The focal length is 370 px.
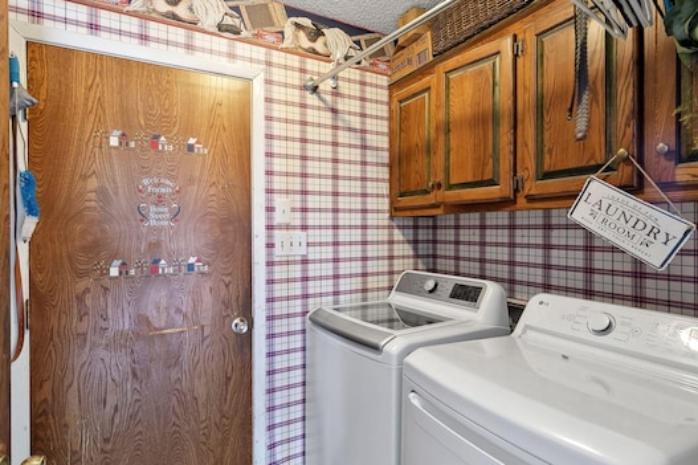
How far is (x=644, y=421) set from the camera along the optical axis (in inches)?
28.4

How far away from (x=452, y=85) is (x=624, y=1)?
2.43ft

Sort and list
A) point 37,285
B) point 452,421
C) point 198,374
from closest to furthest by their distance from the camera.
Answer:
point 452,421 < point 37,285 < point 198,374

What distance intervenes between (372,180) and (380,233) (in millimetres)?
298

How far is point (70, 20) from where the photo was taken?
139 cm

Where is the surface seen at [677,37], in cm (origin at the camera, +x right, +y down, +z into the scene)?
(72, -43, 82)

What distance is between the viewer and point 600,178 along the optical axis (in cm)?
111

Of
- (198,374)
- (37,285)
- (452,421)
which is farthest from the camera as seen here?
(198,374)

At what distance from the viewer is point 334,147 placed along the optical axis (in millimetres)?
1937

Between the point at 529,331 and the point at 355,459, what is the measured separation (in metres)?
0.77

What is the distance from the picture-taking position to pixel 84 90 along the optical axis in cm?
140

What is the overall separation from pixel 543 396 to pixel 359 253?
4.19ft

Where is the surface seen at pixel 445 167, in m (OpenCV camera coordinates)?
(0.43, -0.29, 1.66)

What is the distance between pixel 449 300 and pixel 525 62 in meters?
0.97

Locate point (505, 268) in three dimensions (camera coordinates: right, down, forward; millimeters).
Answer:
(779, 177, 1860)

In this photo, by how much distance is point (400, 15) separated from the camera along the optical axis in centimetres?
186

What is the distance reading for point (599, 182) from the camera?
1.08 metres

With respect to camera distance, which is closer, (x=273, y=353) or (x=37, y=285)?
(x=37, y=285)

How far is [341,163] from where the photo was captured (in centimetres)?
196

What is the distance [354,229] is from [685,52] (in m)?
1.43

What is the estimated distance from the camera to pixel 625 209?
40.8 inches

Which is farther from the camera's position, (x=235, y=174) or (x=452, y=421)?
(x=235, y=174)
